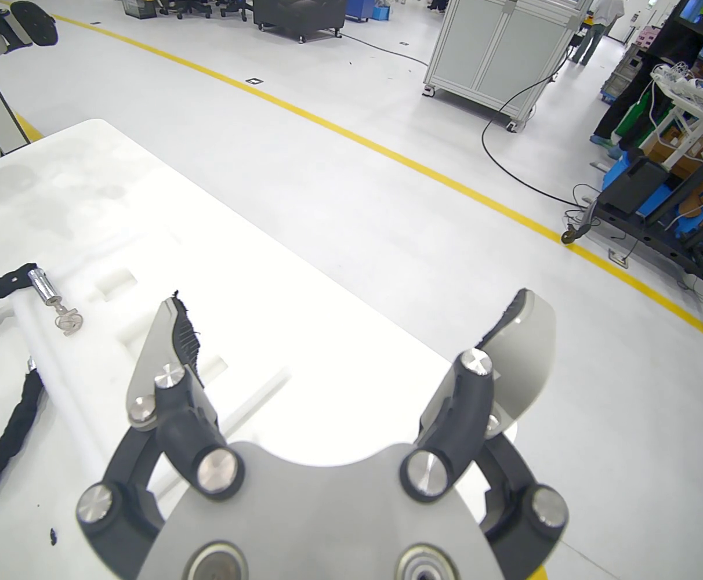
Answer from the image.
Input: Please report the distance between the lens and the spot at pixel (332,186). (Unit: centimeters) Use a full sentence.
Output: The depth of the spot at pixel (332,186) is 150.8 centimeters.
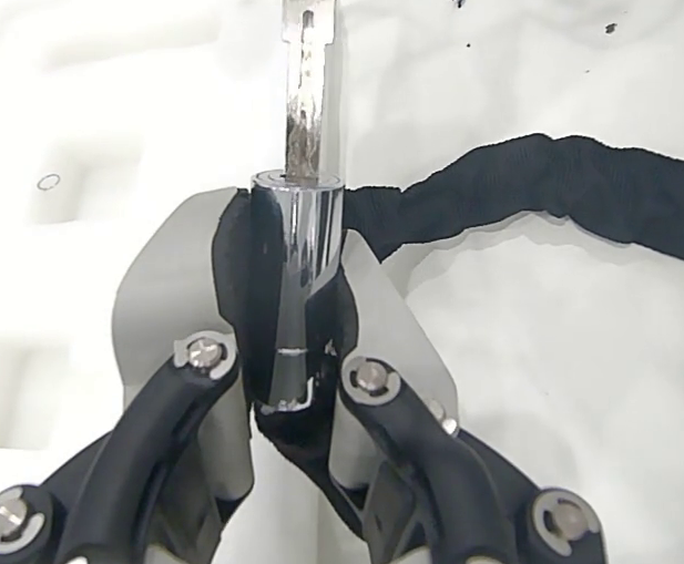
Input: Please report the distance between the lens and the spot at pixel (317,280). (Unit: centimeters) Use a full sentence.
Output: The depth of the spot at pixel (317,280) is 10.1 centimeters.
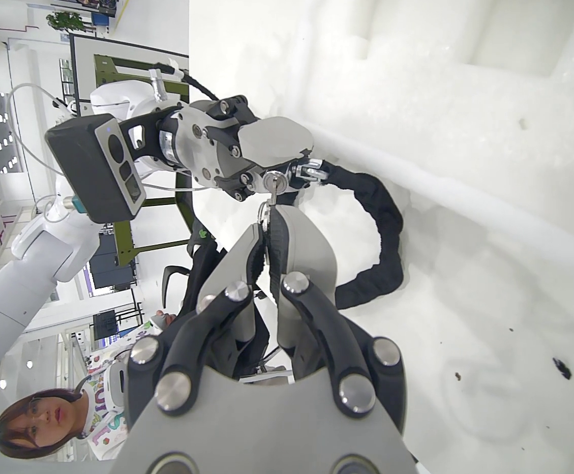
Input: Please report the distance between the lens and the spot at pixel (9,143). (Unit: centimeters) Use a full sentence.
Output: The depth of the spot at pixel (9,143) is 419.1 centimeters.
